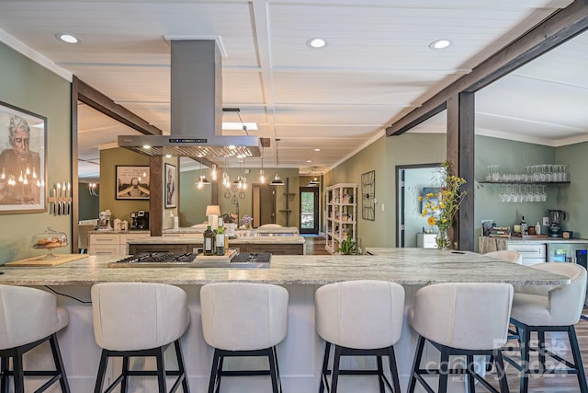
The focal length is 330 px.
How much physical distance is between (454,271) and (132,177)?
571 centimetres

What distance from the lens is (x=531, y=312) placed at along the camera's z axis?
7.20ft

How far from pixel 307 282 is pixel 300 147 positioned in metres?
5.55

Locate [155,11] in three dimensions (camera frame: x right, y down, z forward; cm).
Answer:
(-90, -120, 214)

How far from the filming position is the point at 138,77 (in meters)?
3.25

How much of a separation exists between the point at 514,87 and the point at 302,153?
5.23 m

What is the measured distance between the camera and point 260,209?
1088 centimetres

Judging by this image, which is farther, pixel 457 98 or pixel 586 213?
pixel 586 213

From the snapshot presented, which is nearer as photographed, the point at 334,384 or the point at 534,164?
the point at 334,384

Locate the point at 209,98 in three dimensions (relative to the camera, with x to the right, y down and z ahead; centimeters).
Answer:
(-67, -77, 262)

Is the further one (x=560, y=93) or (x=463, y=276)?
(x=560, y=93)

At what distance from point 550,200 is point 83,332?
248 inches

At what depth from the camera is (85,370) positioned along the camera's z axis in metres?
2.30

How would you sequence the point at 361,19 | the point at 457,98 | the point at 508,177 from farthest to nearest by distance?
the point at 508,177 > the point at 457,98 > the point at 361,19

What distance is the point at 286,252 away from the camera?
4.47 metres

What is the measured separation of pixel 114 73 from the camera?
3.16 m

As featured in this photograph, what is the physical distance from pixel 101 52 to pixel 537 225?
6.08 meters

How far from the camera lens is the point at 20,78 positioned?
2604 mm

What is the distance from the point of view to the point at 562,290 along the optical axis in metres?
2.15

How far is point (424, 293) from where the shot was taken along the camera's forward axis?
6.26 feet

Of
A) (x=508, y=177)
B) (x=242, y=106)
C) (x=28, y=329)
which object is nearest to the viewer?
(x=28, y=329)

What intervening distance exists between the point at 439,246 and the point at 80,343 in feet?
10.6

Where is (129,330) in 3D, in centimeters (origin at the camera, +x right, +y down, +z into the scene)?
(-89, 73, 178)
